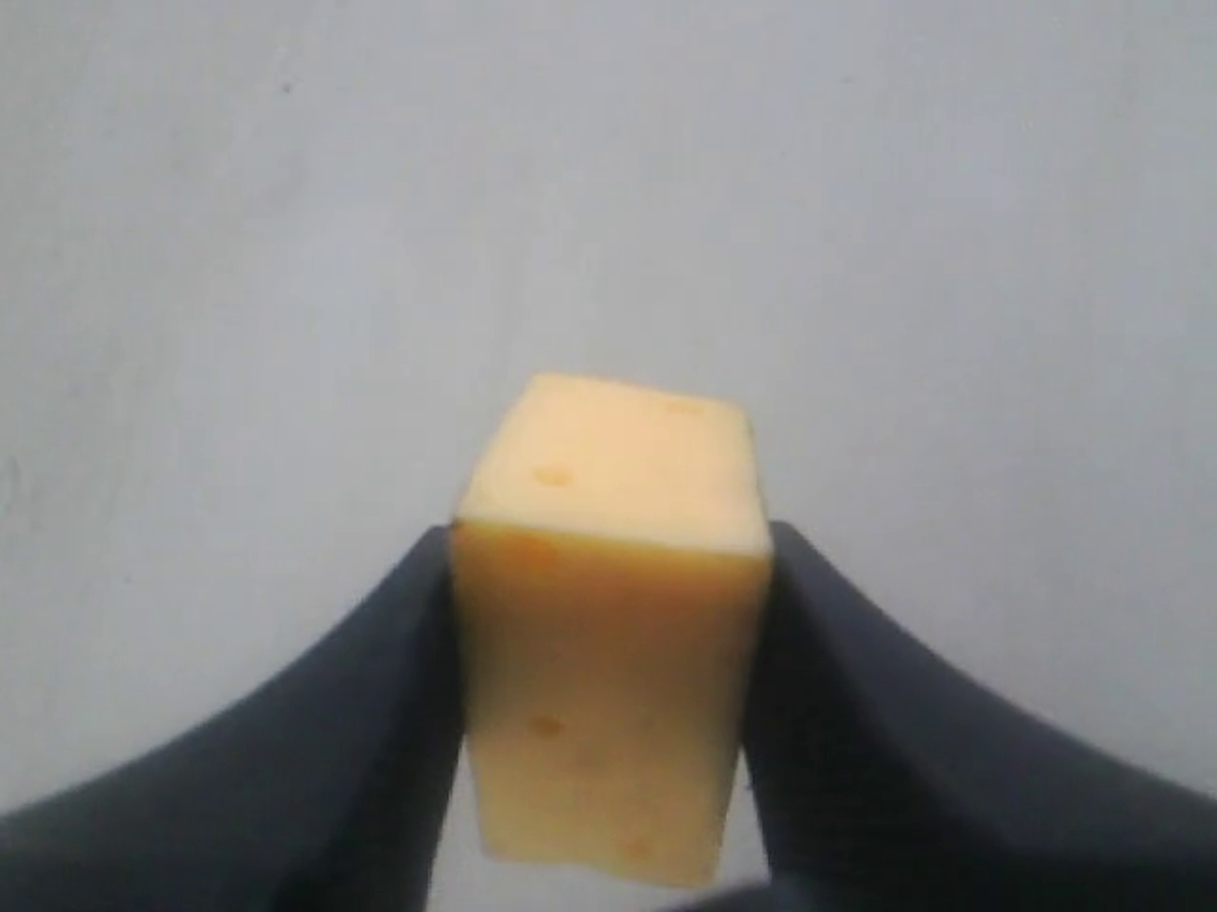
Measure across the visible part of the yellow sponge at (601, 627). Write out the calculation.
True size ~ 3.4 cm
Opposite edges: (457, 602), (751, 653)
Size in pixels = sqrt((751 - 457)**2 + (653 - 602)**2) = 298 px
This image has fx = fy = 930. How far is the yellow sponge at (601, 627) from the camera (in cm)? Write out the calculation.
Depth = focal length * true size / size in pixels = 930 * 3.4 / 298 = 10.6 cm
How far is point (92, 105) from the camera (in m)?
0.24
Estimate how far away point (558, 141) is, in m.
0.26
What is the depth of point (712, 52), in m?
0.27
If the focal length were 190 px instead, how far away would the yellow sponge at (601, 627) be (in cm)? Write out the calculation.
Depth = focal length * true size / size in pixels = 190 * 3.4 / 298 = 2.2 cm
